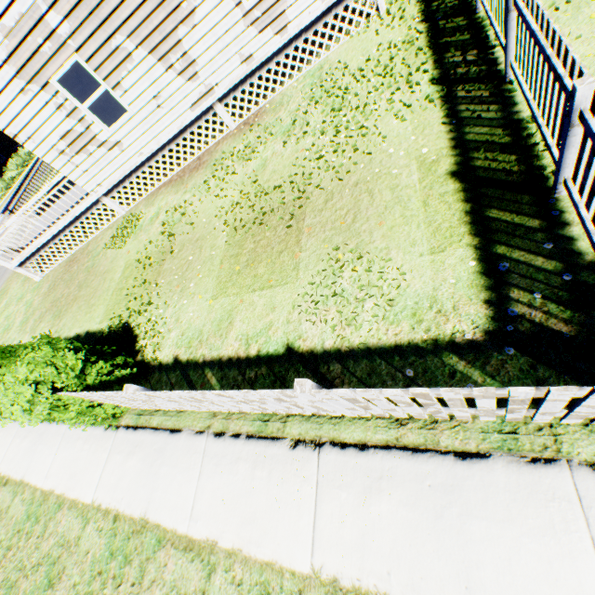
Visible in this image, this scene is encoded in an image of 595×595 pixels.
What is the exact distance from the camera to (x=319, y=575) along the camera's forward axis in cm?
286

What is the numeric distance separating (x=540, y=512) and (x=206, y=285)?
18.7 feet

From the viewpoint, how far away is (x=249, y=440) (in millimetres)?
3906

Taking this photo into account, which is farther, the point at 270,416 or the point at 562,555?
the point at 270,416

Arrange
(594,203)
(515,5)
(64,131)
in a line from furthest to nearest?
(64,131)
(515,5)
(594,203)

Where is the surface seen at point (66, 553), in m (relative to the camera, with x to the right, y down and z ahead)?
(-3.55, 3.93, 4.57)

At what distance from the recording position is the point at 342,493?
10.1 ft

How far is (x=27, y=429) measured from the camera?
6914 millimetres

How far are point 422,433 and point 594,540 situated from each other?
1279mm

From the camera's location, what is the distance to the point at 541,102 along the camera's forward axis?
3.66 metres

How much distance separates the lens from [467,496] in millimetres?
2596

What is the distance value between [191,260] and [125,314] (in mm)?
2195

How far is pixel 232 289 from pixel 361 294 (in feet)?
8.49

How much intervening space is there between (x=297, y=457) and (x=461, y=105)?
589cm

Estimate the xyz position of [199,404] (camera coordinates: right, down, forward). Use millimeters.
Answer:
(-1302, 1425, 3949)

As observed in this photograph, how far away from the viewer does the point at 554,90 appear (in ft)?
10.5

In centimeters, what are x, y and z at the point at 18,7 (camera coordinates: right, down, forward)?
(-608, -630, 648)

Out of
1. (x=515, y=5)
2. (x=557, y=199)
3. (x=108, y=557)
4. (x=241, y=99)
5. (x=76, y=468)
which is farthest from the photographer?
(x=241, y=99)

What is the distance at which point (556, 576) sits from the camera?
2.16 m

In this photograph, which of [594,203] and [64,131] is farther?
[64,131]

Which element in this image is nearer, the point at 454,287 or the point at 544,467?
the point at 544,467

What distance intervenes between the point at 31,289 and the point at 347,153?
13.6m

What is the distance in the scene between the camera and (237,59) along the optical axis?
26.0ft
